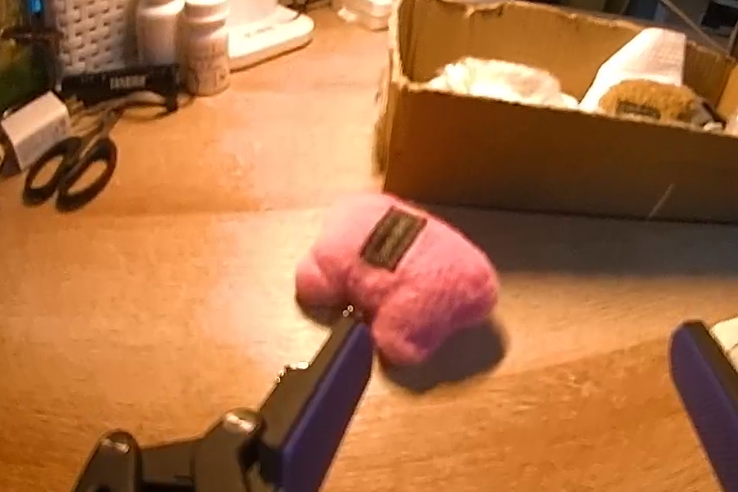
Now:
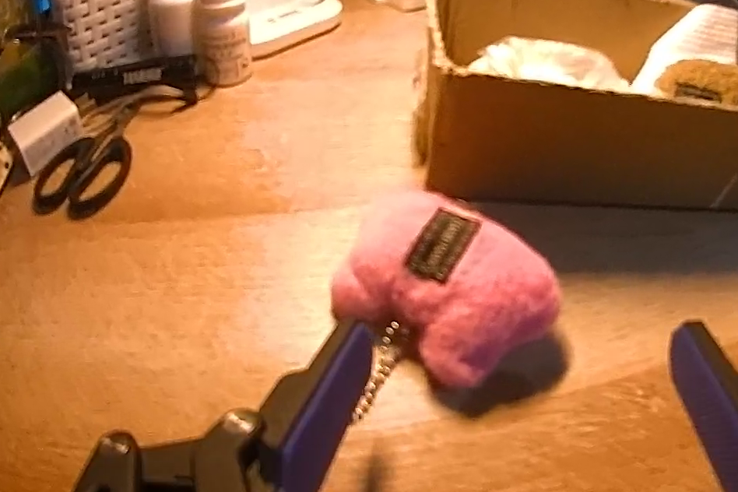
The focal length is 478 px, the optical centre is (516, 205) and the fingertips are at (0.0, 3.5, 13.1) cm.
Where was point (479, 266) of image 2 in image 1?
[424, 257]
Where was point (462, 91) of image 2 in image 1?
[414, 106]
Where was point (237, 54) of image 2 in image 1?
[216, 66]
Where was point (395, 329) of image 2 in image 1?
[351, 312]
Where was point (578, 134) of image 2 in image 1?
[519, 145]
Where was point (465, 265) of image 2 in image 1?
[412, 255]
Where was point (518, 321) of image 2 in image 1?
[458, 306]
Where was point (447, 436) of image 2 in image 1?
[394, 408]
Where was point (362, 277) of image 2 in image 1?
[323, 266]
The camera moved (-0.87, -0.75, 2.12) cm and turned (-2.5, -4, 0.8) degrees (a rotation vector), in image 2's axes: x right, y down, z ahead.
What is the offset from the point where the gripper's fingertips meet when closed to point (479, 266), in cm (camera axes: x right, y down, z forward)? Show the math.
Match in image 1: (424, 257)
Lens distortion: small
Without the rotation = (424, 257) rotated by (2.5, 4, -0.8) degrees = (459, 237)
Disparity in y = 237 - 266 = -29 px
Pixels from centre = 237 - 205 = 32 px
Depth = (focal length * move down - pixels from centre * move ahead) / disparity = (478 * (-0.75) - 32 * 2.12) / (-29) = (-358.5 - 67.84) / (-29) = -426.34 / (-29) = 14.7 cm
Right of the camera = (x - centre x) * depth / focal length = (479 - 516) * 14.7 / 478 = -1.1 cm
Down from the camera = (y - centre y) * depth / focal length = (266 - 205) * 14.7 / 478 = 1.9 cm
From the fingertips = (right, down, depth) - fingertips = (-1.1, 1.9, 14.7) - (0.0, 3.5, 13.1) = (-1.1, -1.6, 1.6) cm
Between the fingers? no
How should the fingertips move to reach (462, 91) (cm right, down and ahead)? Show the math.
Match in image 1: (414, 106)
Lens distortion: too large to triangulate
Depth: about 16.1 cm
Right of the camera = (x - centre x) * depth / focal length = (462 - 516) * 16.1 / 478 = -1.8 cm
Down from the camera = (y - centre y) * depth / focal length = (91 - 205) * 16.1 / 478 = -3.8 cm
From the fingertips = (right, down, depth) - fingertips = (-1.8, -3.8, 16.1) - (0.0, 3.5, 13.1) = (-1.8, -7.3, 3.0) cm
Between the fingers? no
